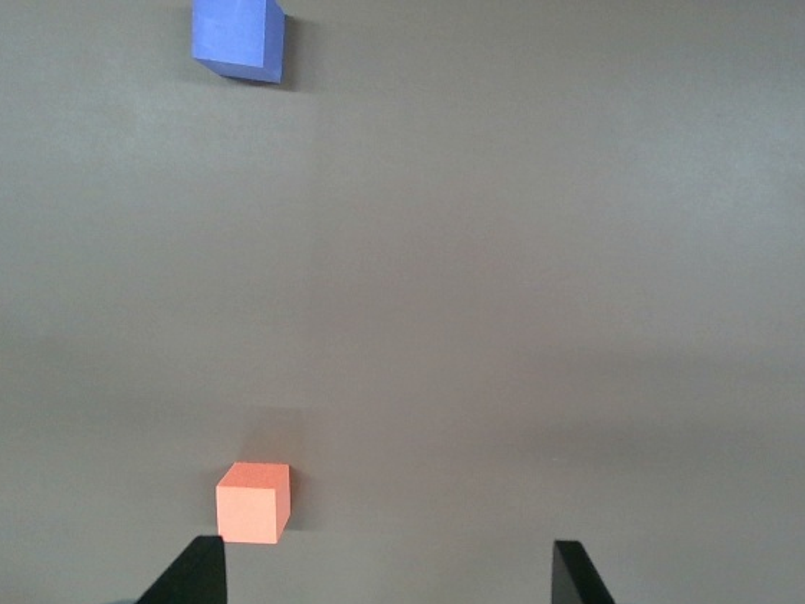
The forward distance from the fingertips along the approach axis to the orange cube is 389 mm.
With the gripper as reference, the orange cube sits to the left.
